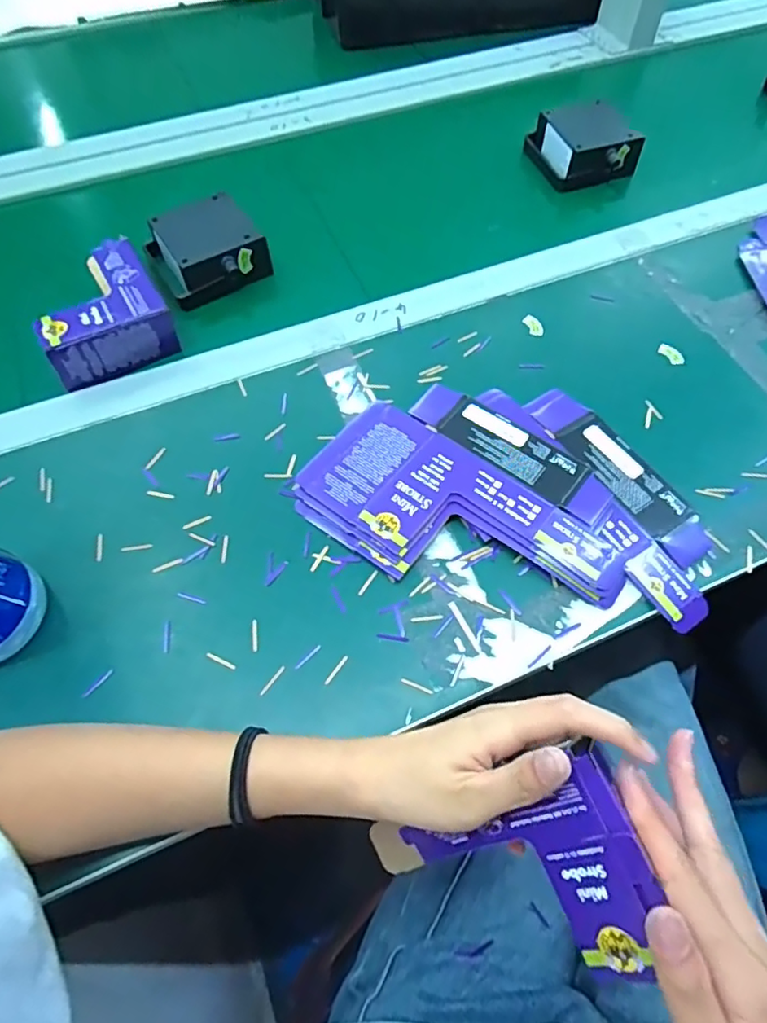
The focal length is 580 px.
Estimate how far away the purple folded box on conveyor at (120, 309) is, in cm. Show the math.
Edge pixels: (102, 243), (163, 360)
Actual size ≈ 10.9 cm
Size in the image = √((163 − 102)² + (360 − 243)²) = 132 px
Distance = focal length × actual size ÷ size in the image = 580 × 10.9 ÷ 132 = 47.9 cm
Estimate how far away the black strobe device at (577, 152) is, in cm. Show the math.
Edge pixels: (523, 144), (644, 144)
Actual size ≈ 12.9 cm
Size in the image = 644 − 523 = 121 px
Distance = focal length × actual size ÷ size in the image = 580 × 12.9 ÷ 121 = 61.8 cm
